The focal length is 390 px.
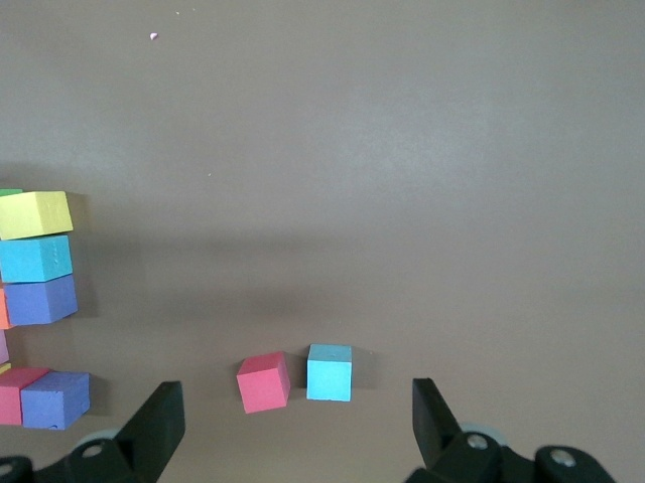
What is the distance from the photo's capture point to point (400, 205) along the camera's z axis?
1.830ft

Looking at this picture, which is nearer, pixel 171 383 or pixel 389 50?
pixel 171 383

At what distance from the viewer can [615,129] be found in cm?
53.2

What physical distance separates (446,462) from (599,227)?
23.07 inches

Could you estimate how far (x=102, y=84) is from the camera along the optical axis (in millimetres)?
547

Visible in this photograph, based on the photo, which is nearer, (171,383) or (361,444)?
(171,383)

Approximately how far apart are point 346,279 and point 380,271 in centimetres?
5.2

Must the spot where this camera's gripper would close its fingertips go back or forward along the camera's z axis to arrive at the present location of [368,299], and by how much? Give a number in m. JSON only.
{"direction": "forward", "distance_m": 0.416}

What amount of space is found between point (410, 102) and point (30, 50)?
0.537m

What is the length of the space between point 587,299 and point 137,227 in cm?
67.2

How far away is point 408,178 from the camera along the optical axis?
0.552 m

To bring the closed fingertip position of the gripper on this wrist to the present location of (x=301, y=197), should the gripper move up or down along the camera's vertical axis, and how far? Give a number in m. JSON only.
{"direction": "up", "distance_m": 0.125}

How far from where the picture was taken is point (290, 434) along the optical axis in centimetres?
61.7

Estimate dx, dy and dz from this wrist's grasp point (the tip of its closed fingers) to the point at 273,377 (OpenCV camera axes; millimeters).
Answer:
(-61, 129, 380)

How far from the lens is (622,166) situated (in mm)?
539

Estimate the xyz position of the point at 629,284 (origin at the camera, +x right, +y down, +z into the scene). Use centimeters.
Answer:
(44.3, 6.0, 56.2)

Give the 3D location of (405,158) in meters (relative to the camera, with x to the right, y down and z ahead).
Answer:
(0.113, -0.119, 0.548)

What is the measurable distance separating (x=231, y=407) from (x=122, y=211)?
344mm

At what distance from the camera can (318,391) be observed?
54.5cm

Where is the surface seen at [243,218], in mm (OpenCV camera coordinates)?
(-119, -35, 569)

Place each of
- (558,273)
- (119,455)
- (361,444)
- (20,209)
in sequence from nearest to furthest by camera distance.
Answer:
(119,455) → (20,209) → (558,273) → (361,444)

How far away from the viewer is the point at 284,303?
58.5 centimetres

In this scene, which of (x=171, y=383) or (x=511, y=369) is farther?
(x=511, y=369)

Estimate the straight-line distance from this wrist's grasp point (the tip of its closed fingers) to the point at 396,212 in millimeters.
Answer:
424

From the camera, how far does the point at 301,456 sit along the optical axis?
24.49 inches

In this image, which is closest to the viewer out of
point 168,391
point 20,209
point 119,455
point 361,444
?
point 119,455

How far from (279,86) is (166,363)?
45.2cm
